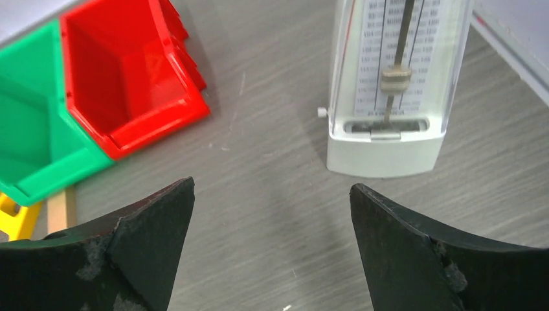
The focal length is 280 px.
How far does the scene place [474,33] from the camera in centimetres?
27.8

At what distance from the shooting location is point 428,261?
0.241ft

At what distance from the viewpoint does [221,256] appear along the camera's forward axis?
0.27 metres

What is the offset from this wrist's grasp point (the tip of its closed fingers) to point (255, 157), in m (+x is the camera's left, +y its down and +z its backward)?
(0.018, -0.016, -0.141)

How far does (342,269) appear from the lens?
23.6 cm

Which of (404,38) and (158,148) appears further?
(158,148)

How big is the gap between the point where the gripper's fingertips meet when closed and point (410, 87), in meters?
0.10

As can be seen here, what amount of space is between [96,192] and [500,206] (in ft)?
1.33

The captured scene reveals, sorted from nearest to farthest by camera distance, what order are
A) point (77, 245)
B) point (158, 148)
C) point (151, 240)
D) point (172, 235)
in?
point (77, 245) → point (151, 240) → point (172, 235) → point (158, 148)

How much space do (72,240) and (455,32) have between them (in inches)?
6.38

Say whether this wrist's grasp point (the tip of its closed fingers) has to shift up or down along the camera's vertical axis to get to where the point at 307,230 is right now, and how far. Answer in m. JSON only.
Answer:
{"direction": "down", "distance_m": 0.051}

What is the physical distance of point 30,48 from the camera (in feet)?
1.09

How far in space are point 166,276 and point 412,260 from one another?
94 millimetres

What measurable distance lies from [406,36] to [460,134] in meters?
0.16

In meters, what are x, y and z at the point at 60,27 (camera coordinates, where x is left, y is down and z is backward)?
(0.245, -0.146, -0.315)

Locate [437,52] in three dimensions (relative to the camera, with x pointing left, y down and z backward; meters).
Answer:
(-0.078, -0.050, -0.134)

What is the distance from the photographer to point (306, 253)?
24.8cm

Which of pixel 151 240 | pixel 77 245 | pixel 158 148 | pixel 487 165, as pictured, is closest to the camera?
pixel 77 245

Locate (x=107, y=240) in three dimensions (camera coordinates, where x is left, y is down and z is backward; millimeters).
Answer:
(46, 23, -75)

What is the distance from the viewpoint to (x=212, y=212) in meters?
0.28

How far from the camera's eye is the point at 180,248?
0.436 ft

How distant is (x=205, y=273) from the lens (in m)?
0.26

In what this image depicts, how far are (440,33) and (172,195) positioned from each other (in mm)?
139

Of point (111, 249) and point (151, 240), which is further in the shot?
point (151, 240)

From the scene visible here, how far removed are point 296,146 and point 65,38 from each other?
0.921 feet

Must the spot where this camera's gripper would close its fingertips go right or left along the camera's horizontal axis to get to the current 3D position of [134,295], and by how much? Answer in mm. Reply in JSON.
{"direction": "left", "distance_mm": 42}
